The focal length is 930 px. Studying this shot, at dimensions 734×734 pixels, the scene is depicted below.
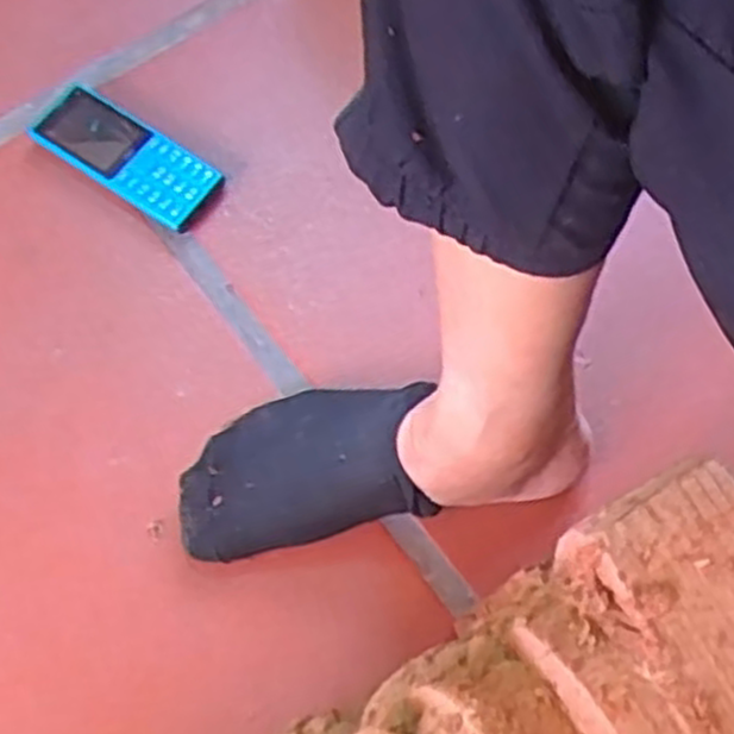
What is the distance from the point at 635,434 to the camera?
56.4 centimetres

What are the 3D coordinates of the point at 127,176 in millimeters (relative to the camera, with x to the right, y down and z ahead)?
(-155, -123, 602)

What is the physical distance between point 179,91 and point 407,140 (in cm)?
40.0

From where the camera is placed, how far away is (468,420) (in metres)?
0.457

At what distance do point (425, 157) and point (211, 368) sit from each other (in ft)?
0.984

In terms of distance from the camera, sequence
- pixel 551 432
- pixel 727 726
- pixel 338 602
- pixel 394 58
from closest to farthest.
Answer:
pixel 727 726, pixel 394 58, pixel 551 432, pixel 338 602

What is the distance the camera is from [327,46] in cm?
66.4

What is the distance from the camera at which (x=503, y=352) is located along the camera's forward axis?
1.312ft

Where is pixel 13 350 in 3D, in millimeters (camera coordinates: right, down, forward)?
(-219, -10, 574)

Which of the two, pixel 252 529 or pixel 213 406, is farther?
pixel 213 406

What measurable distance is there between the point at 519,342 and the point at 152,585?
0.258m

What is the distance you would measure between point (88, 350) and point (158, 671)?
0.654 ft

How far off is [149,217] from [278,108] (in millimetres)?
122

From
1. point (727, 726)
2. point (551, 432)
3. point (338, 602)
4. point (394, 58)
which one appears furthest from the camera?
point (338, 602)

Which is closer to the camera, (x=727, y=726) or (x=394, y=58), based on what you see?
(x=727, y=726)

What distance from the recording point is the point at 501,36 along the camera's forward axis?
0.234m

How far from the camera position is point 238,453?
52.4 centimetres

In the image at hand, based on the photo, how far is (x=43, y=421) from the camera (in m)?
0.555

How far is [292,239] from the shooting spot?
60.9 cm

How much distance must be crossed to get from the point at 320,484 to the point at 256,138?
260 millimetres

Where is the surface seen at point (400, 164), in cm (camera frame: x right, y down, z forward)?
(1.1, -6.6, 30.6)

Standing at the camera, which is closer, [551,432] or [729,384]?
[551,432]

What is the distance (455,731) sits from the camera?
0.250 m
